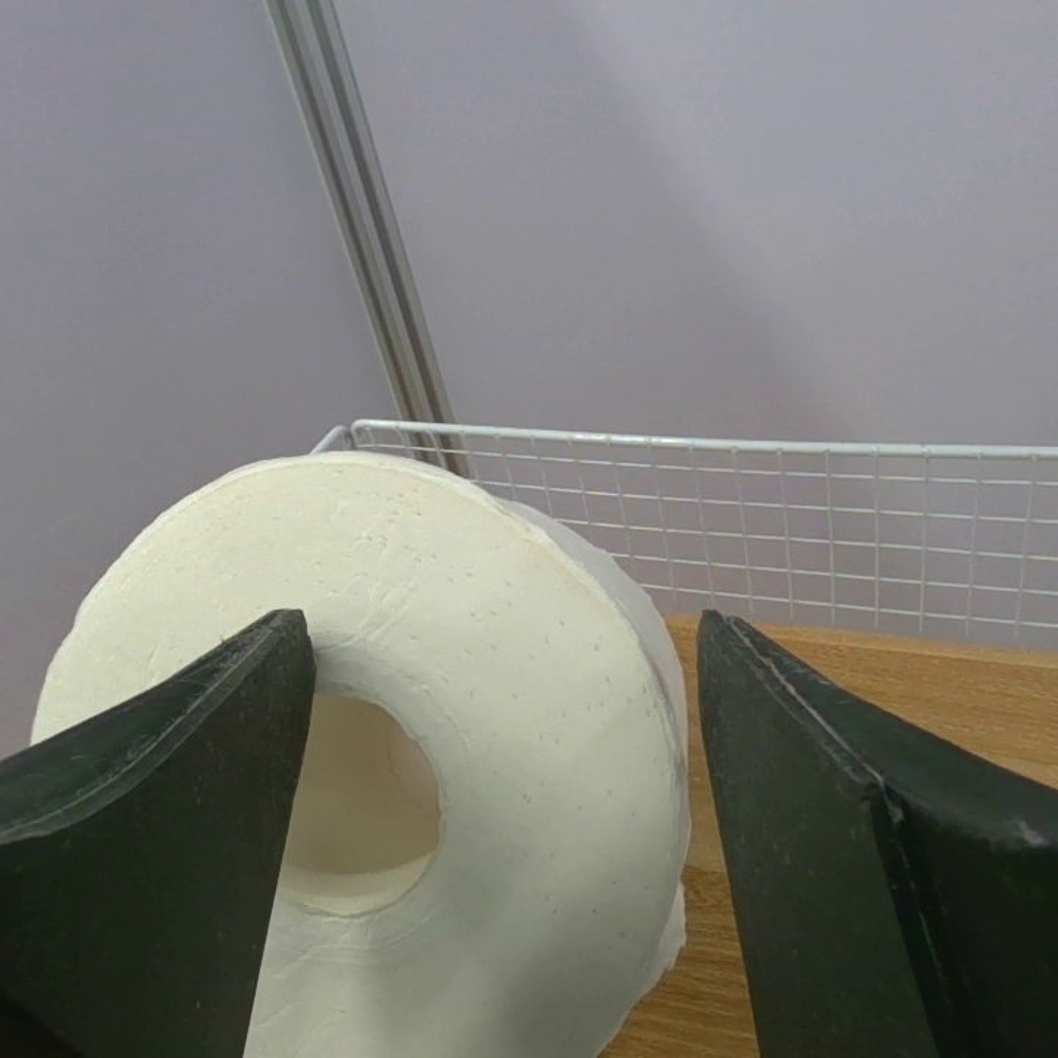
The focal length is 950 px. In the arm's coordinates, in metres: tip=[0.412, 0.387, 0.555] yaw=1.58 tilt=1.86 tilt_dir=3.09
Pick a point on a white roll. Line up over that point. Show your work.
White roll: at (506, 661)
Where the gripper would land: (501, 634)
Gap right in the picture ~ 0.001 m
Gap up in the picture ~ -0.007 m
Picture right, in the arm's axes = (cos(yaw), sin(yaw)) = (cos(1.58), sin(1.58)) = (-0.009, 1.000)
Picture up, in the arm's axes = (-sin(yaw), cos(yaw)) = (-1.000, -0.009)
Move = gap right * picture right + gap up * picture up = 0.001 * (-0.009, 1.000) + (-0.007) * (-1.000, -0.009) = (0.007, 0.001) m
Target = tip + move = (0.412, 0.387) + (0.007, 0.001) = (0.419, 0.388) m
Distance to move = sqrt(0.007**2 + 0.001**2) = 0.007 m
Lined up to begin with (within 0.02 m)? 0.007 < 0.02, so yes
